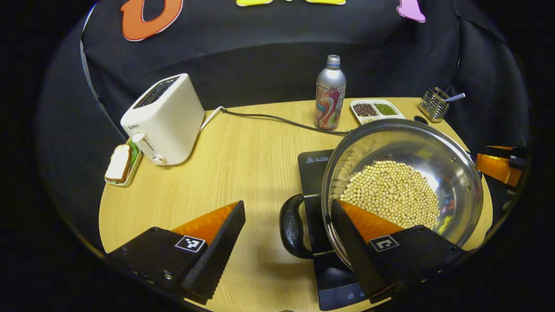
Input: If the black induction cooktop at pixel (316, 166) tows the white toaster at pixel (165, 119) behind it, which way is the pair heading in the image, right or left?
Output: right
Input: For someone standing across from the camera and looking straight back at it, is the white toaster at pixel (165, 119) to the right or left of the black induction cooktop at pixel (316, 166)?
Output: right
